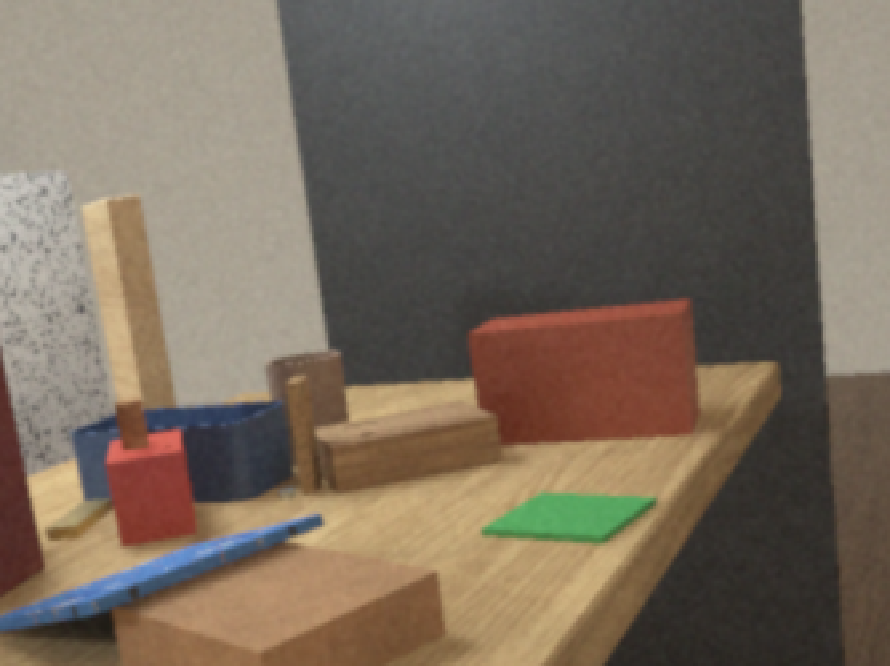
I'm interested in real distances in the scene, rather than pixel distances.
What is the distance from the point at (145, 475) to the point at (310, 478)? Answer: 109 mm
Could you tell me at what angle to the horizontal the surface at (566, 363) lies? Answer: 90 deg
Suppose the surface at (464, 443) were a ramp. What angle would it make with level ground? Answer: 90 deg
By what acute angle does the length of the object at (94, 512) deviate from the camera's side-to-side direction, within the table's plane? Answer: 87 deg
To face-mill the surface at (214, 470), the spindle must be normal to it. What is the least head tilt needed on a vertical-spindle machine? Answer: 90 deg
